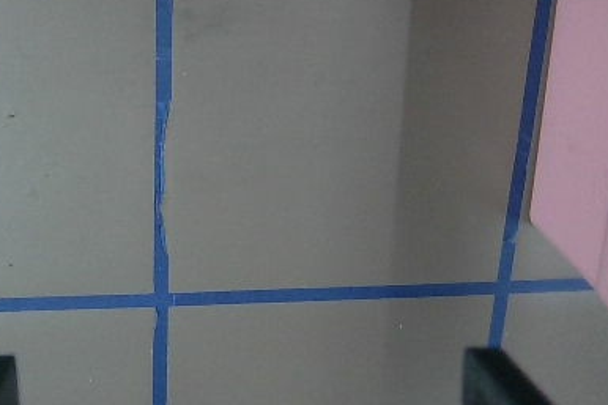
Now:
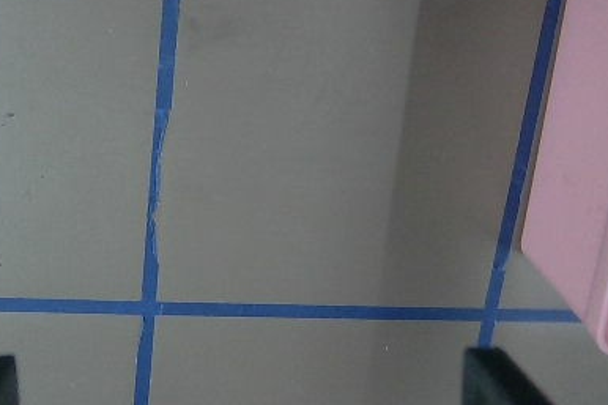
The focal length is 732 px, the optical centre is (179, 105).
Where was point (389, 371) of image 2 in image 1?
[405, 349]
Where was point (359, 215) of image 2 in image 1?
[366, 195]
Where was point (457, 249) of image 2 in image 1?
[466, 224]
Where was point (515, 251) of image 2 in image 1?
[525, 222]
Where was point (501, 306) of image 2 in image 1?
[514, 278]
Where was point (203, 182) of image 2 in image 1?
[208, 171]
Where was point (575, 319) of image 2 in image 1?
[588, 287]
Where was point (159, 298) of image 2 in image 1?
[171, 289]
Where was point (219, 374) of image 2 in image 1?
[235, 361]
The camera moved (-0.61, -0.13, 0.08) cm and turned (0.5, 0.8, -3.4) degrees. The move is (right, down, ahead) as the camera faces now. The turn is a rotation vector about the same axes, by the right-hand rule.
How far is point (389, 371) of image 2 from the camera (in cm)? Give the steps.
In image 1: (405, 349)
Lens distortion: small
Without the rotation = (405, 349) rotated by (-0.5, -0.8, 3.4) degrees = (380, 368)
Shift in x = 380 − 389 = -9 px, too small to triangulate
Depth by eye ≈ 50.9 cm
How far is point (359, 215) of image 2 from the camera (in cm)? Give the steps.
In image 1: (366, 195)
Lens distortion: small
Without the rotation = (366, 195) rotated by (-0.5, -0.8, 3.4) degrees = (350, 212)
Shift in x = 350 − 359 = -9 px, too small to triangulate
Depth by eye ≈ 47.7 cm
